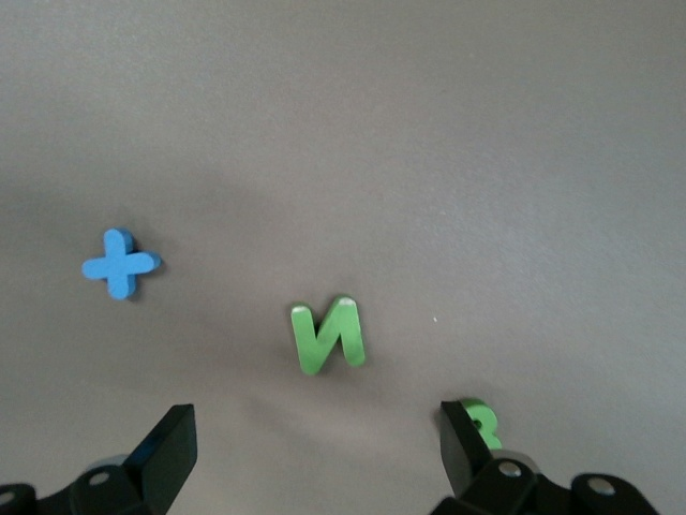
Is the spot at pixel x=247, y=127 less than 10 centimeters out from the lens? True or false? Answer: false
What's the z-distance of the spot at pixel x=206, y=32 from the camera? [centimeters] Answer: 17.8 centimeters
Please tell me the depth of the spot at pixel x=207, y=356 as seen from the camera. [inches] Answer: 7.6 inches
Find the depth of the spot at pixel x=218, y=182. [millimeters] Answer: 185 millimeters
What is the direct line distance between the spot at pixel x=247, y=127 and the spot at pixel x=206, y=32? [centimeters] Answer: 4.3 centimeters
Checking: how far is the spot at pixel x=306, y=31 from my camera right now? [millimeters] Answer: 181 millimeters
